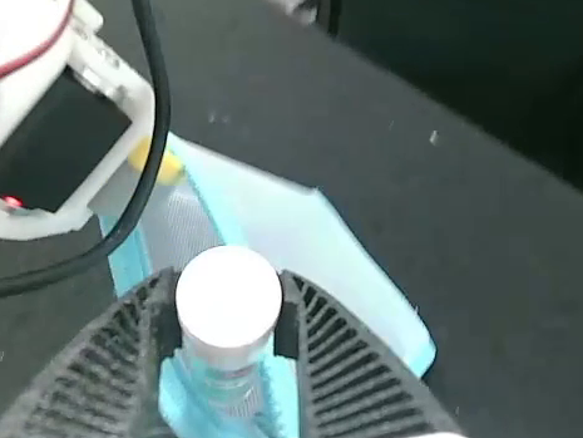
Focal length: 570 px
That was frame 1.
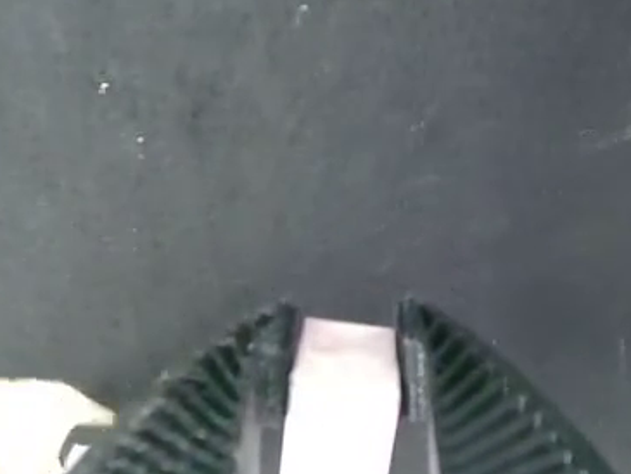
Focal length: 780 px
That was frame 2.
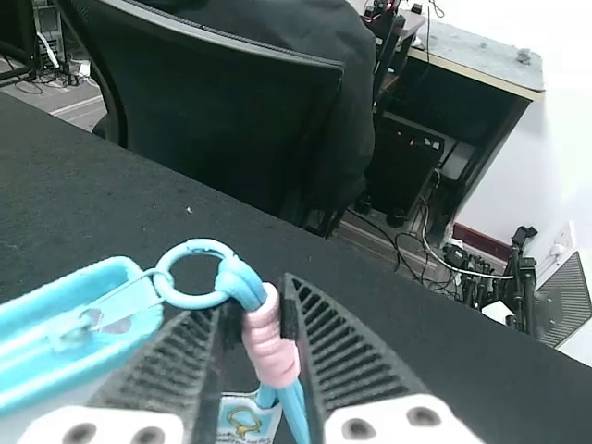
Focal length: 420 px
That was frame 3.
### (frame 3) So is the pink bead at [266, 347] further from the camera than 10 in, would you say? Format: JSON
{"result": false}

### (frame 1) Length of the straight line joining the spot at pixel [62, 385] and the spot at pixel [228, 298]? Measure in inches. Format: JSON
{"result_in": 1.5}

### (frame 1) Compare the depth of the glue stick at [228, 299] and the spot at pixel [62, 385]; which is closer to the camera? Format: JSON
{"result": "spot at pixel [62, 385]"}

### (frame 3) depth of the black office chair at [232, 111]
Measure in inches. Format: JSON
{"result_in": 23.6}

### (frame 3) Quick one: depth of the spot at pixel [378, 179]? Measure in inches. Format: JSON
{"result_in": 56.1}

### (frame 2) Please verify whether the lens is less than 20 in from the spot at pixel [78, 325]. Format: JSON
{"result": true}

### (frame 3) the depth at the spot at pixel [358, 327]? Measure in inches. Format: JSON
{"result_in": 4.1}

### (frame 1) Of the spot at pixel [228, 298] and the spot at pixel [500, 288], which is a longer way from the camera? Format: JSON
{"result": "spot at pixel [500, 288]"}

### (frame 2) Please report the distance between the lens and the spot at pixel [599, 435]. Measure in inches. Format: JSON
{"result_in": 8.3}

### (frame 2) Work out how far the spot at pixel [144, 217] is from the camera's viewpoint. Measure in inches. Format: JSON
{"result_in": 7.7}

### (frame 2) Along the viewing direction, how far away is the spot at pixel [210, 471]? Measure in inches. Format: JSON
{"result_in": 3.7}

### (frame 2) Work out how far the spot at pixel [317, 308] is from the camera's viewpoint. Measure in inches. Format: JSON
{"result_in": 7.9}

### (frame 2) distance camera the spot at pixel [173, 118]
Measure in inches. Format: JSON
{"result_in": 7.1}

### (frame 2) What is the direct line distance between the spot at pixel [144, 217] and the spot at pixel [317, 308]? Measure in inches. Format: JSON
{"result_in": 1.9}

